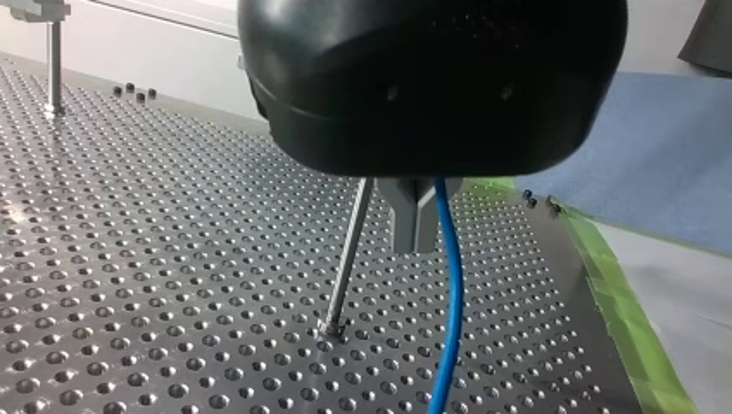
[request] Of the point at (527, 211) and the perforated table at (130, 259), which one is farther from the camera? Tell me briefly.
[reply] The point at (527, 211) lies farther out.
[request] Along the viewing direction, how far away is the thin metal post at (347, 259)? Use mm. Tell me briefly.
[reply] The camera is 300 millimetres from the thin metal post at (347, 259).
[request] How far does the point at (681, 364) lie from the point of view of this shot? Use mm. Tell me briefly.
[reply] Its depth is about 387 millimetres.
